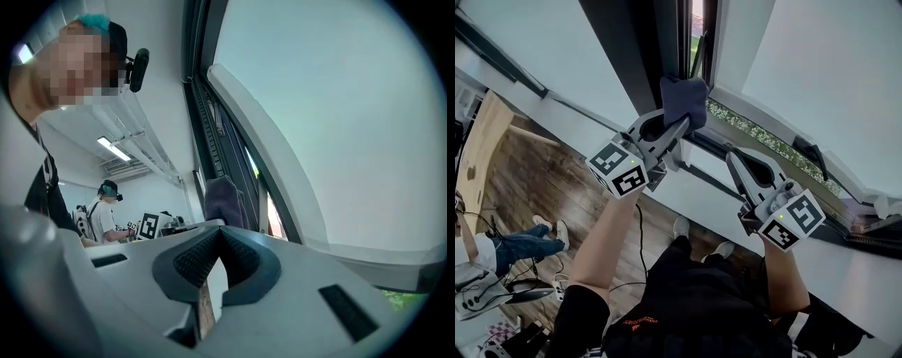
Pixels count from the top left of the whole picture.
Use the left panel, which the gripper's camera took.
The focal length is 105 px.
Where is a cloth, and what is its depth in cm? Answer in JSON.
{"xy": [223, 200], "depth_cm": 21.3}
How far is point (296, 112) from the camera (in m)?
0.17
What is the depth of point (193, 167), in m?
1.76
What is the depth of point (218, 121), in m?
0.30
